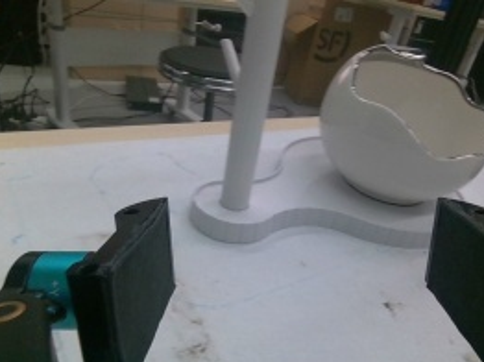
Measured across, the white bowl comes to 12.2 centimetres.
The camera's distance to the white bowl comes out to 26.5 centimetres.
